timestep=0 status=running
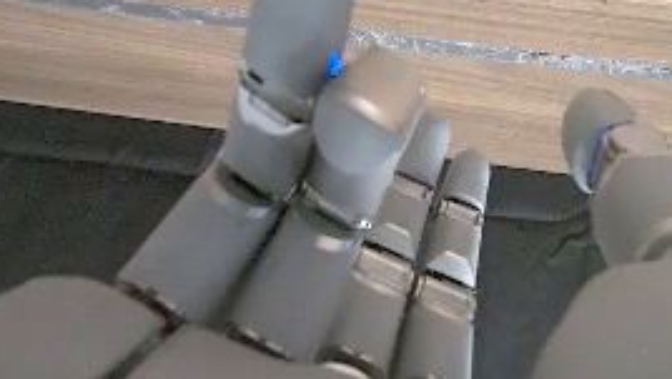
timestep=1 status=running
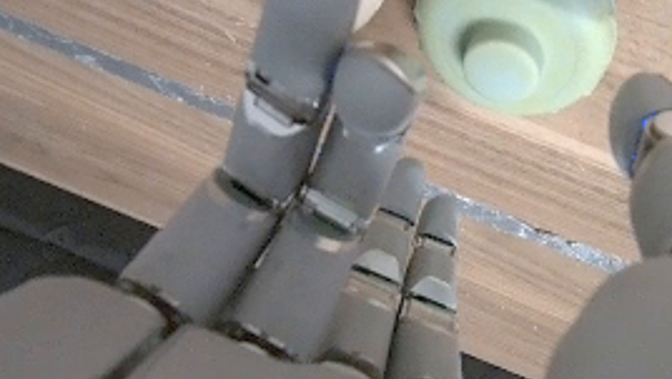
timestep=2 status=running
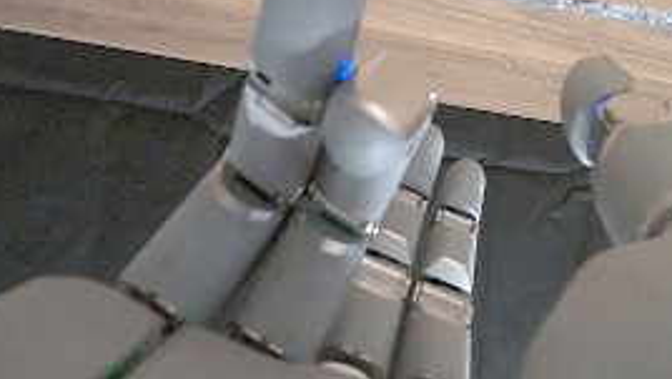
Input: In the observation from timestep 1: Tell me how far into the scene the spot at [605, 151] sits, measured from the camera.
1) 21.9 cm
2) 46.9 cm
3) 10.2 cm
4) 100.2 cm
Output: 1
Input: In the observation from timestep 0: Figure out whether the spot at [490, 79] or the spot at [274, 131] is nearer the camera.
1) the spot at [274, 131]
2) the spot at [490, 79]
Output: 1
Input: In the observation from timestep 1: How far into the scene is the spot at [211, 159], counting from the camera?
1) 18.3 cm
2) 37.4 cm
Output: 2
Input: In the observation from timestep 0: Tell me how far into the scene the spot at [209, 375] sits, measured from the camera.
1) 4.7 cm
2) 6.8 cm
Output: 2
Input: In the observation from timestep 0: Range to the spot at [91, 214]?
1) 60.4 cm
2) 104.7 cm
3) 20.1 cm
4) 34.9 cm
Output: 1
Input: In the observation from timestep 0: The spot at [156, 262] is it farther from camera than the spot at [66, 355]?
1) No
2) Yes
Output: 2
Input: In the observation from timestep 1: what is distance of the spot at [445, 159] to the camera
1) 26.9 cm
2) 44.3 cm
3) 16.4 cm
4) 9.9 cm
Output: 1
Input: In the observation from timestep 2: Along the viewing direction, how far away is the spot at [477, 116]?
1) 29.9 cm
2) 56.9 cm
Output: 2
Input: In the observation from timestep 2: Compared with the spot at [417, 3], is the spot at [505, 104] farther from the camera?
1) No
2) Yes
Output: 2
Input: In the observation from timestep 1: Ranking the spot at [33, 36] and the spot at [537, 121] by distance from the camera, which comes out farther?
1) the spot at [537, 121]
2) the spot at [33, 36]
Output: 2
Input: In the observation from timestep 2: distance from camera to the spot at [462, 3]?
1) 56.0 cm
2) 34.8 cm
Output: 2
